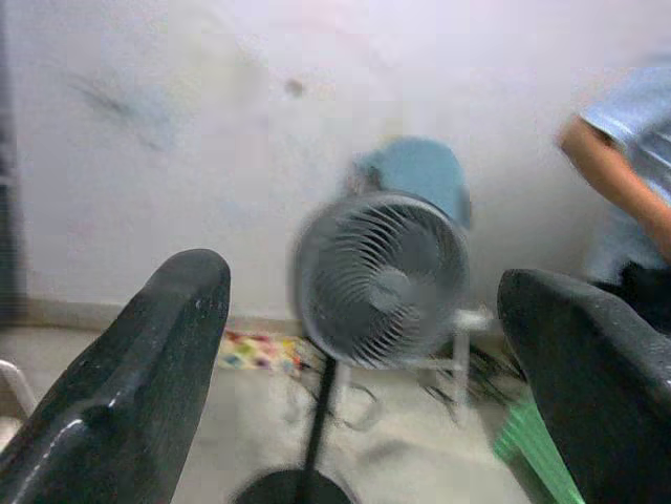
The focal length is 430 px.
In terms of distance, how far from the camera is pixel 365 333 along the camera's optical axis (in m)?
0.61

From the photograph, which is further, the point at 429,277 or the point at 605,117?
the point at 605,117

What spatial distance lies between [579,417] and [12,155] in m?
1.34

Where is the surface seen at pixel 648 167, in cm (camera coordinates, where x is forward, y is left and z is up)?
(83.9, -60.6, 16.5)

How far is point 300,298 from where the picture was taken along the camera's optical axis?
0.57 metres

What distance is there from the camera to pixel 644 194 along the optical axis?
0.79 m

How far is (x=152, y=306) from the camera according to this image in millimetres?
70

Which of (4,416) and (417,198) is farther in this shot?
(417,198)

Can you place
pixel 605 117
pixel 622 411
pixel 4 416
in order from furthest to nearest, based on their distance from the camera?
pixel 605 117 → pixel 4 416 → pixel 622 411

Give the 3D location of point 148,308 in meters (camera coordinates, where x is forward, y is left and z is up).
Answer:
(0.070, 0.032, -0.009)

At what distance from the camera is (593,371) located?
2.70 inches

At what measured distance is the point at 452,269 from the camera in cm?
62.4

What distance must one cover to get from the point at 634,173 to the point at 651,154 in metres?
0.06

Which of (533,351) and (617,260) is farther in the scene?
(617,260)

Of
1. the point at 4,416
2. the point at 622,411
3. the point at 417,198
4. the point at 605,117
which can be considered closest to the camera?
the point at 622,411

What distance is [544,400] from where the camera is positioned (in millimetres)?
83

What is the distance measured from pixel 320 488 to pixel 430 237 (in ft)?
2.29

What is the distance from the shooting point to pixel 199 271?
84mm

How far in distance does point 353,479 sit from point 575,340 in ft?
3.65

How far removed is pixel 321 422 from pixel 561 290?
0.79 meters

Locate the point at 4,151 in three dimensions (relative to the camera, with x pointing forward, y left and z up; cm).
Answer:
(104.2, 82.5, 24.4)

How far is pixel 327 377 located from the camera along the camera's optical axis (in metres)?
0.77
